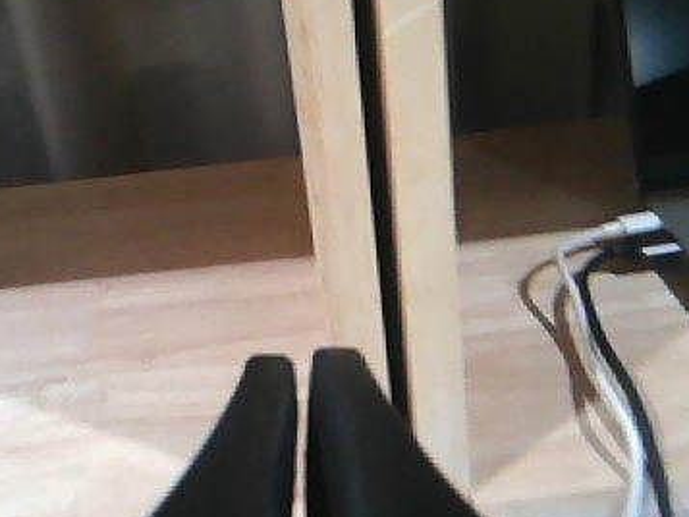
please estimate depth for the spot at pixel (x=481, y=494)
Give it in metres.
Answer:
0.344 metres.
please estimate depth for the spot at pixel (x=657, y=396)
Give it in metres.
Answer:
0.372 metres.
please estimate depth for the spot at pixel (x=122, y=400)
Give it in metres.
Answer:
0.382 metres.
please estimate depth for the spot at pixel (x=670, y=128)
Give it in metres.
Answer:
0.472 metres.
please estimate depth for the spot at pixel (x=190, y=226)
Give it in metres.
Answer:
0.519 metres.
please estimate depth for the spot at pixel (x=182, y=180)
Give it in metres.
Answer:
0.598 metres.
